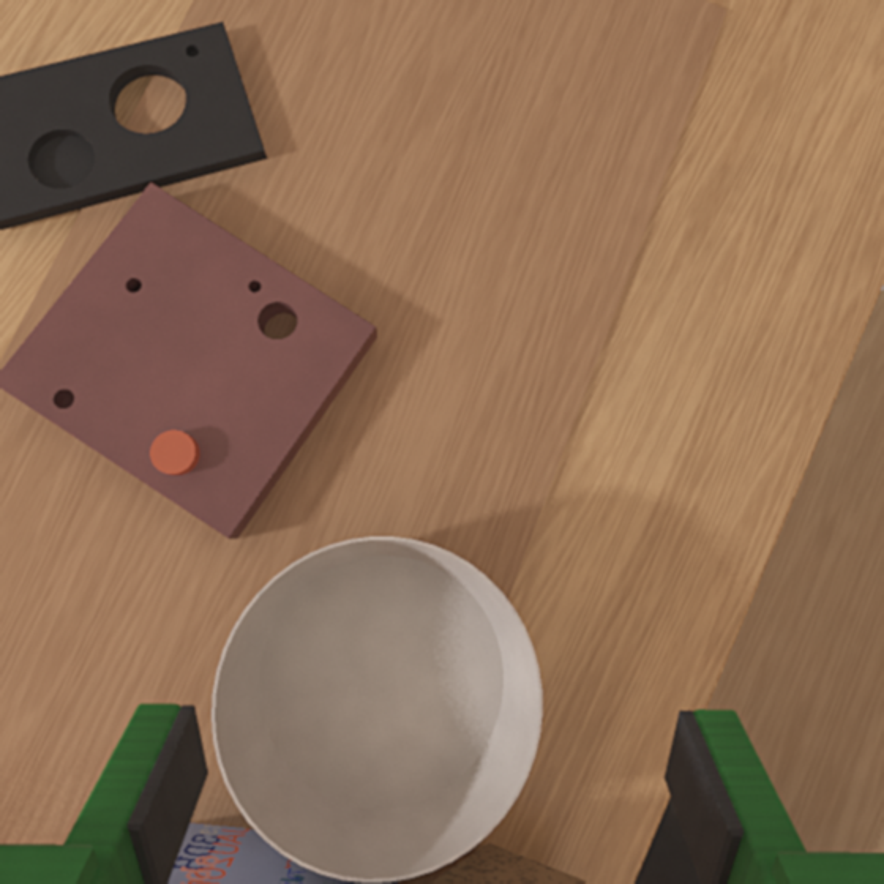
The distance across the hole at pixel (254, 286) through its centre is 0.007 m.
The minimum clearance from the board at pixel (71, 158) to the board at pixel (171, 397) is 0.007 m.
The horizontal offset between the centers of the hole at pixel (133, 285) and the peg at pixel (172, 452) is 0.088 m.
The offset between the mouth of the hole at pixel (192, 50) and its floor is 0.005 m.
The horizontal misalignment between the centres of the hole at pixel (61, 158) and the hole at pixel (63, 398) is 0.131 m.
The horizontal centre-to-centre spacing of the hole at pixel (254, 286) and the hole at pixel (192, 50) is 0.143 m.
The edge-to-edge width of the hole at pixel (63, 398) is 0.010 m.
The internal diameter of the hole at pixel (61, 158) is 0.034 m.
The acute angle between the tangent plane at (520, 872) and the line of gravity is 0 deg.
